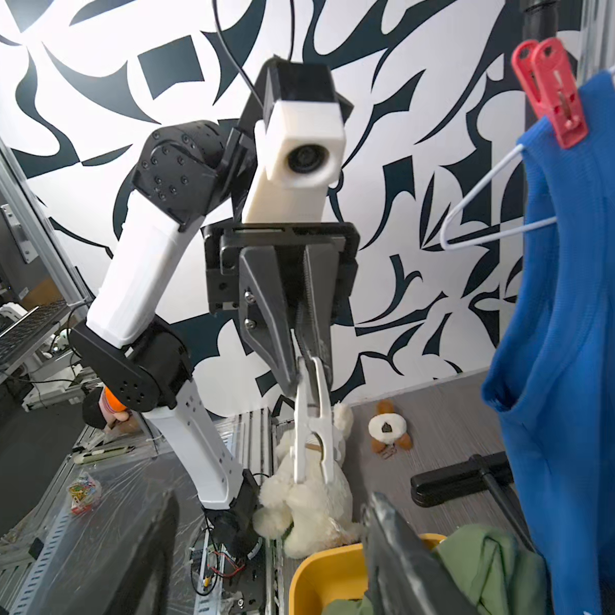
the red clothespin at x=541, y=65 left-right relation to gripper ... right
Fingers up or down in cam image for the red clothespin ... up
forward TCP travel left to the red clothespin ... 15 centimeters
